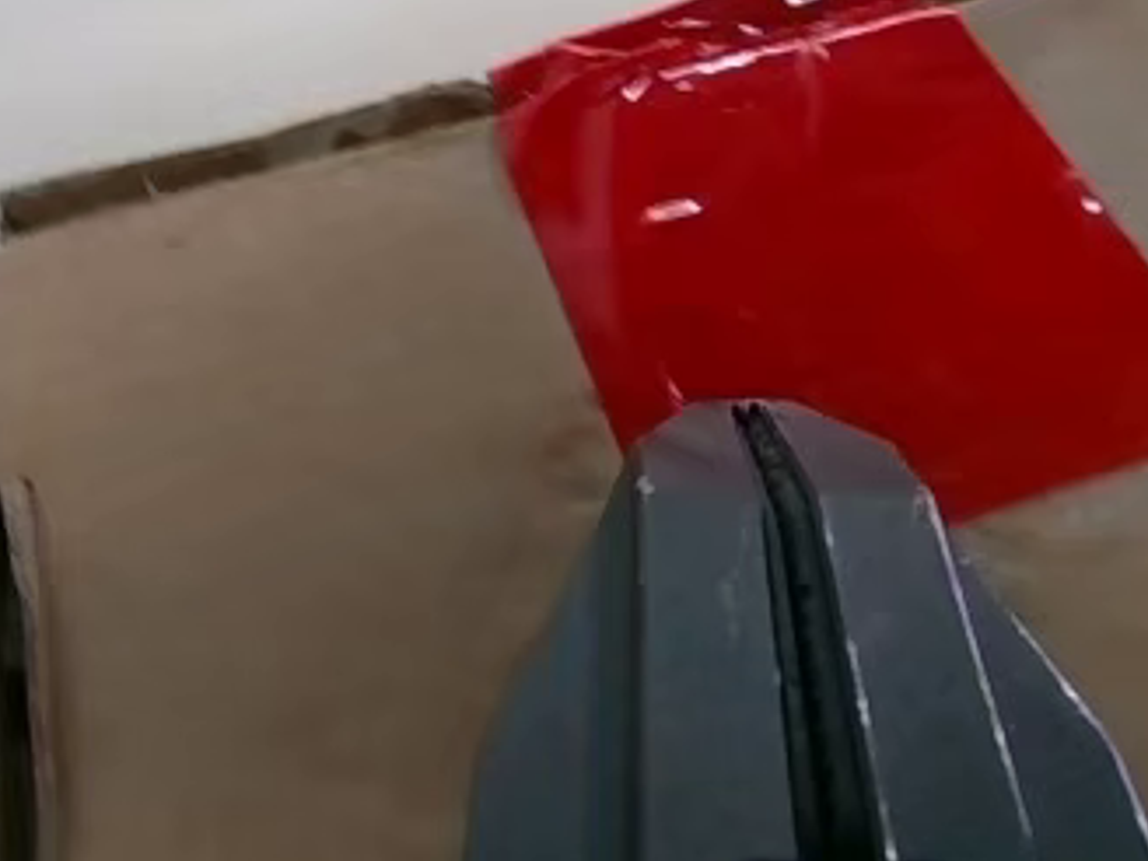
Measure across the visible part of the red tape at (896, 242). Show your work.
Physical span ≈ 4.7 cm
Edges: (584, 347), (1082, 181)
Apparent span = √((1082 − 584)² + (347 − 181)²) = 525 px
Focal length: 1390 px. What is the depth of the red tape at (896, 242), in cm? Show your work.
Depth = focal length × physical span ÷ apparent span = 1390 × 4.7 ÷ 525 = 12.4 cm
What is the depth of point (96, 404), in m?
0.11
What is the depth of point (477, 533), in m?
0.10
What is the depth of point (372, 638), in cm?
9.8
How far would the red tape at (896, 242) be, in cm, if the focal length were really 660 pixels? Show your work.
Depth = focal length × physical span ÷ apparent span = 660 × 4.7 ÷ 525 = 5.9 cm
